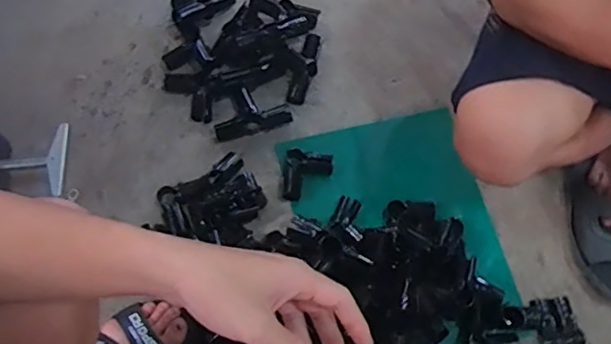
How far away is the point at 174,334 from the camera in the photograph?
2.667 feet

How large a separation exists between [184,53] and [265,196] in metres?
0.286

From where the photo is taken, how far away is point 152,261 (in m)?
0.389

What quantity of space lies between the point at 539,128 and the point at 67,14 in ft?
2.646

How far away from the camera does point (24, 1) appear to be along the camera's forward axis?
1004mm

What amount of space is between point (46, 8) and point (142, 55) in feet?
0.613

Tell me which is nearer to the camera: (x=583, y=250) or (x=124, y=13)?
(x=583, y=250)

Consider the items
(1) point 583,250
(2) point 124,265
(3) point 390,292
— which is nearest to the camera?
(2) point 124,265

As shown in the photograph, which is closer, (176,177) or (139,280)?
(139,280)

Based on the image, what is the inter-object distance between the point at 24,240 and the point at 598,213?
0.863 metres

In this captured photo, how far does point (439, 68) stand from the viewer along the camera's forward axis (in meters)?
1.037

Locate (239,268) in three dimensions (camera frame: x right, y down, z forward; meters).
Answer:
(-0.046, 0.067, 0.400)

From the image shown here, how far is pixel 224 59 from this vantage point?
3.225 ft

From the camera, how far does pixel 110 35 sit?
1.013 m

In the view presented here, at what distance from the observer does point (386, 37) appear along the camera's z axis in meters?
1.065

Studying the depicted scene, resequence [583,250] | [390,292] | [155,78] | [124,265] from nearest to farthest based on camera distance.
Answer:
[124,265] < [390,292] < [583,250] < [155,78]

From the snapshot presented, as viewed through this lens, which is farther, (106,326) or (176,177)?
(176,177)

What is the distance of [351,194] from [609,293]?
43.2 centimetres

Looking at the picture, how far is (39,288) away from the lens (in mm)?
411

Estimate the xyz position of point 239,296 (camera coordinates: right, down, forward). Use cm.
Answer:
(-4.6, 8.7, 40.0)

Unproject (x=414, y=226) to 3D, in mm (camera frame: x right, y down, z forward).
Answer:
(165, 82, 869)

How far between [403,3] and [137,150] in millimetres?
564

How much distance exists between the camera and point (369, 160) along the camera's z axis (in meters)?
0.987
